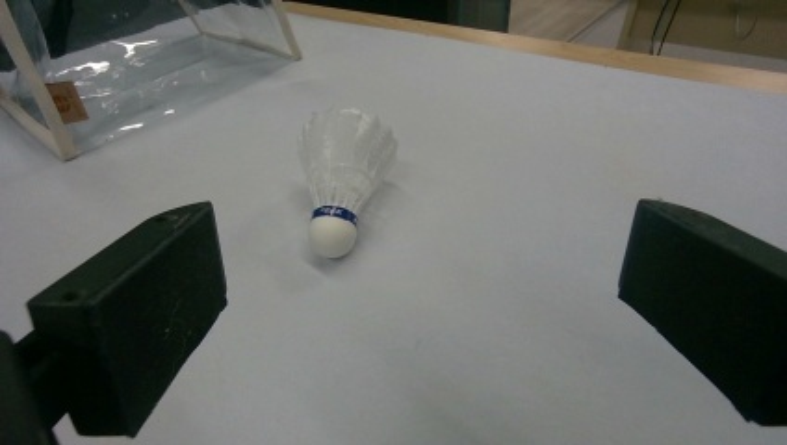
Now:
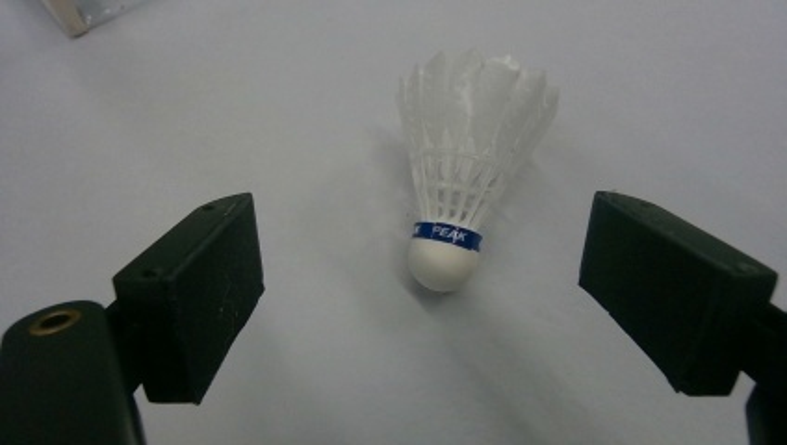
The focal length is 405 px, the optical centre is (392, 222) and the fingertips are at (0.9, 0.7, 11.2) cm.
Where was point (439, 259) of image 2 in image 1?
[325, 226]
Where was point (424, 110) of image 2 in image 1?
[309, 146]
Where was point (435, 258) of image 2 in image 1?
[323, 226]
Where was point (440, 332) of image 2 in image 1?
[338, 289]
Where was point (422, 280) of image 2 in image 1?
[320, 251]
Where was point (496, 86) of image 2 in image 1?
[349, 122]
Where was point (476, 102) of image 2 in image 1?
[336, 133]
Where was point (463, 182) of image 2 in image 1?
[338, 182]
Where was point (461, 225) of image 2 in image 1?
[338, 205]
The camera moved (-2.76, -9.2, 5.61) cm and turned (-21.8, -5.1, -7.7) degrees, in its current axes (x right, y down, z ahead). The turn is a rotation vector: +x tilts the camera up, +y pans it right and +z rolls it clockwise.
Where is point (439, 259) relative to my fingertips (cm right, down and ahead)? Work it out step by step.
Same point in image 1: (325, 226)
Lens distortion: small
Without the rotation = (325, 226) rotated by (21.8, 5.1, 7.7) degrees = (369, 58)
Disparity in y = 58 − 259 = -201 px
Pixels from centre = 58 − 222 = -164 px
Depth = (focal length × move down − pixels from centre × move ahead) / disparity = (405 × (-9.2) − (-164) × 5.61) / (-201) = (-3726 − (-920.04)) / (-201) = -2805.96 / (-201) = 14.0 cm
Right of the camera = (x − centre x) × depth / focal length = (439 − 392) × 14.0 / 405 = 1.6 cm
Down from the camera = (y − centre y) × depth / focal length = (259 − 222) × 14.0 / 405 = 1.3 cm
Offset = (right, down, depth) − fingertips = (1.6, 1.3, 14.0) − (0.9, 0.7, 11.2) = (0.7, 0.6, 2.8) cm
Between the fingers? no
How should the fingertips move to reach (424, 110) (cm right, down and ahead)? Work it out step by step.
Same point in image 1: (309, 146)
Lens distortion: small
Without the rotation = (309, 146) rotated by (21.8, 5.1, 7.7) degrees = (360, -43)
Disparity in y = -43 − 110 = -153 px
Pixels from centre = -43 − 222 = -265 px
Depth = (focal length × move down − pixels from centre × move ahead) / disparity = (405 × (-9.2) − (-265) × 5.61) / (-153) = (-3726 − (-1486.65)) / (-153) = -2239.35 / (-153) = 14.6 cm
Right of the camera = (x − centre x) × depth / focal length = (424 − 392) × 14.6 / 405 = 1.2 cm
Down from the camera = (y − centre y) × depth / focal length = (110 − 222) × 14.6 / 405 = -4.0 cm
Offset = (right, down, depth) − fingertips = (1.2, -4.0, 14.6) − (0.9, 0.7, 11.2) = (0.3, -4.7, 3.4) cm
Between the fingers? no
